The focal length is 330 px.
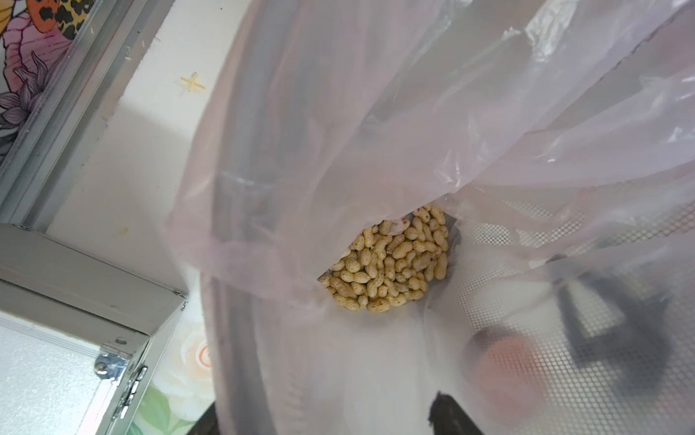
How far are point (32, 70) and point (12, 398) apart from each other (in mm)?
290

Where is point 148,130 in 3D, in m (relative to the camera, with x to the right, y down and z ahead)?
(-0.193, -0.078, 0.316)

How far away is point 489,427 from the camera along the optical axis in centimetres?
17.7

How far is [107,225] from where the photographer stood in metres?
0.302

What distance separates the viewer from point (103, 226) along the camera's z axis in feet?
0.989

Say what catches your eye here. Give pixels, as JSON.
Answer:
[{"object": "pink liner", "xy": [538, 98]}]

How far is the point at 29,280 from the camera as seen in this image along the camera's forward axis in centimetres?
18.9

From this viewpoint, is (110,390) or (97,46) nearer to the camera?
(110,390)

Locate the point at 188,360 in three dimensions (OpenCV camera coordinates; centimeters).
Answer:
(-15.7, 13.1, 31.4)

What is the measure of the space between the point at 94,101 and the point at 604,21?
38.8 cm

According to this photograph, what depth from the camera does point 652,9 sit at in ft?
0.333

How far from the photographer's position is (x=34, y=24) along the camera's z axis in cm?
28.1

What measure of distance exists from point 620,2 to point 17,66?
0.415 meters

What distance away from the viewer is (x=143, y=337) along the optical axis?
0.191m

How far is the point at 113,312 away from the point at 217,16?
0.281 metres

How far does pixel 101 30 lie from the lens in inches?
12.90

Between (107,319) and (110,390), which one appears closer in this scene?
(110,390)
